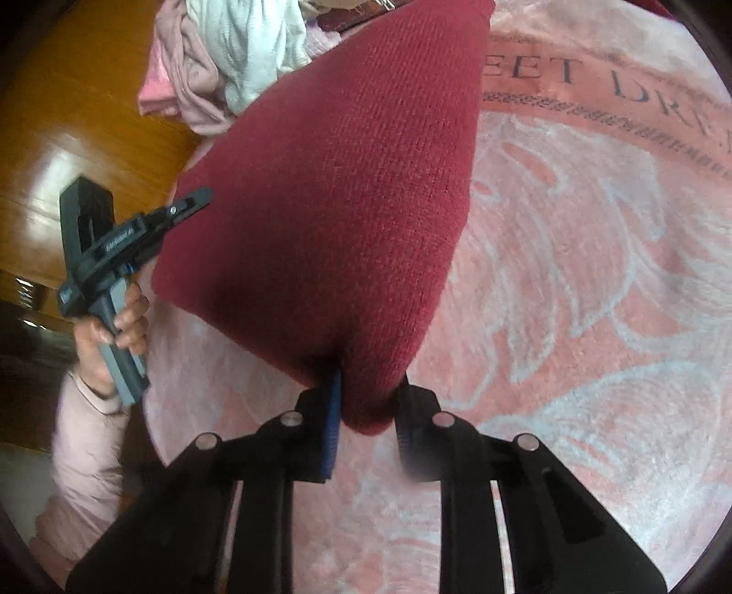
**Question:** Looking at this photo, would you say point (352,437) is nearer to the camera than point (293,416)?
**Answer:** no

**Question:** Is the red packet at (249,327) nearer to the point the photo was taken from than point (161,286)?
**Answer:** red packet not visible

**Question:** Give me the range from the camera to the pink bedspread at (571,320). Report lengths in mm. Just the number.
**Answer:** 103

